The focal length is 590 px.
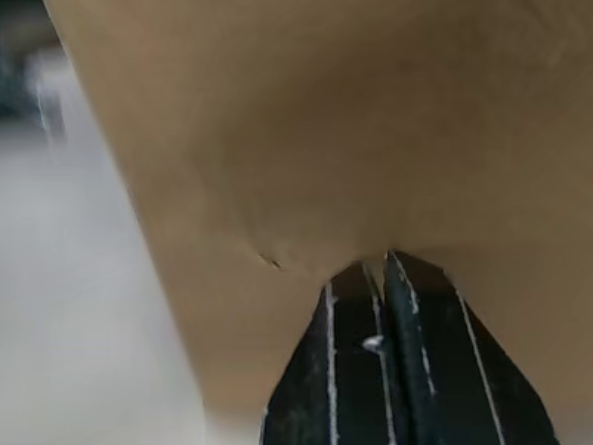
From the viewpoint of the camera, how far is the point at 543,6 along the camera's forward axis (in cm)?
6.1

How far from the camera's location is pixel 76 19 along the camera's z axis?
71mm

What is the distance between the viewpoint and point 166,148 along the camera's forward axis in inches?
3.24

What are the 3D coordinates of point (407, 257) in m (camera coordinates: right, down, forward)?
(0.016, 0.005, 0.083)

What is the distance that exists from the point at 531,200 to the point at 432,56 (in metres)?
0.03

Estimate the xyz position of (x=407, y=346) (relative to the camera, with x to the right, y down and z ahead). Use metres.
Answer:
(0.013, 0.015, 0.068)

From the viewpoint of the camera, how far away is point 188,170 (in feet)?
0.28

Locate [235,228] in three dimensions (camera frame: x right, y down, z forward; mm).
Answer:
(-9, 1, 92)

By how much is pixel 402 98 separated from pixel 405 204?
19 millimetres

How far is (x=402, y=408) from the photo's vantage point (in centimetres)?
6.3

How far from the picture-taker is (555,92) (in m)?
0.07

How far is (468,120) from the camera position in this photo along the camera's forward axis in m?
0.07

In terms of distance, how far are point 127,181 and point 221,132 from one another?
0.02 meters

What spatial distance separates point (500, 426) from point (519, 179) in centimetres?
3.5

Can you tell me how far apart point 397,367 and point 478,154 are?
30mm

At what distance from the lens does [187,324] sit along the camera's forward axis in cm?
11.2

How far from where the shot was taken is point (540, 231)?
0.09 metres
